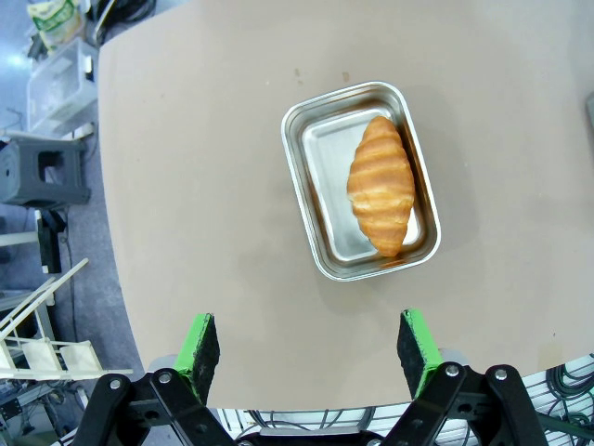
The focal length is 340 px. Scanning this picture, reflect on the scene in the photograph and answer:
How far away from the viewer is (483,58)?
0.32 metres

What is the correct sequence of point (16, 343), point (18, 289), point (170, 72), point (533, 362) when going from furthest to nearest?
point (18, 289) → point (16, 343) → point (170, 72) → point (533, 362)

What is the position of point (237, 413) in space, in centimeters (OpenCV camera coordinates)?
(-11.6, 36.4, 58.3)

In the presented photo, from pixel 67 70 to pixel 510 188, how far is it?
2.12 meters

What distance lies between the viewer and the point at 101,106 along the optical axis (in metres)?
0.45

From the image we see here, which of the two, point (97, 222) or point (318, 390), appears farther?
point (97, 222)

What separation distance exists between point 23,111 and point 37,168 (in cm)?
87.6

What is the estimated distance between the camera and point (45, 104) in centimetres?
153.1

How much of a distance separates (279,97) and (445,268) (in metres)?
0.28

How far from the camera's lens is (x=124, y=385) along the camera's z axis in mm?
87

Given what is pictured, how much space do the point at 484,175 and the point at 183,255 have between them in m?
0.39

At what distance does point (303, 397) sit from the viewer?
0.41 metres

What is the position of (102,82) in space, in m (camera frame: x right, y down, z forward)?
(-0.314, -0.235, 0.447)

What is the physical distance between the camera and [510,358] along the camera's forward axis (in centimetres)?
34.5

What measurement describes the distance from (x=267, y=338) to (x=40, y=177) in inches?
57.84

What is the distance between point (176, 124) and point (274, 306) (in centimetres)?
27.0

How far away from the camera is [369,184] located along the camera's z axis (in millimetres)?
329

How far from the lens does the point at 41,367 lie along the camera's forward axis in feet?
3.58

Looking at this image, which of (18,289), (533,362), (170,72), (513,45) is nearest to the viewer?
(513,45)

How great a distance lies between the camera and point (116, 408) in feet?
0.26

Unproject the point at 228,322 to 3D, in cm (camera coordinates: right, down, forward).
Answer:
(-8.9, 12.5, 42.5)

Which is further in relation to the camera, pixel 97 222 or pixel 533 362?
pixel 97 222
